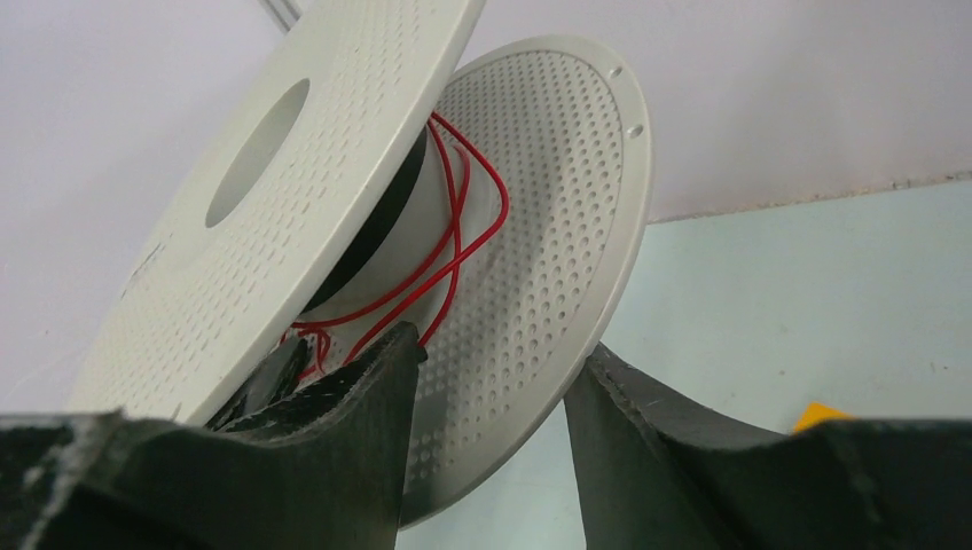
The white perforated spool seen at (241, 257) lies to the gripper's left.
